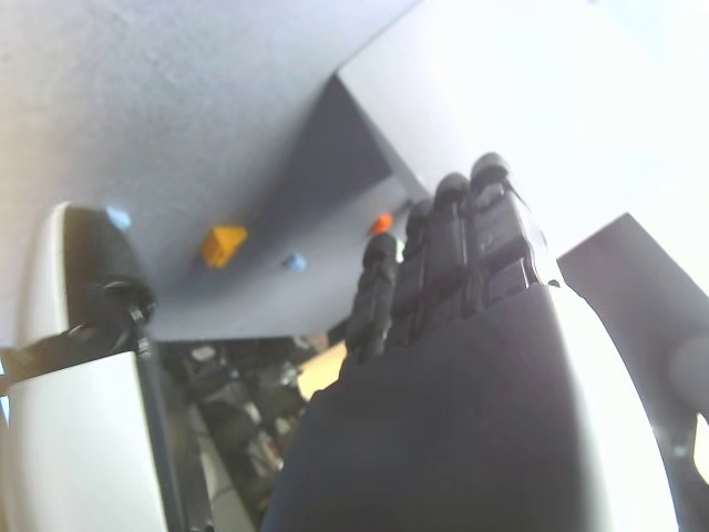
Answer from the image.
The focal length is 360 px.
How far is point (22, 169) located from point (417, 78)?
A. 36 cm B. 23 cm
B
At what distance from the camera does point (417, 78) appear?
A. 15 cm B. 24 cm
B
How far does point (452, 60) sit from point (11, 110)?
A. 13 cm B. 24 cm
B
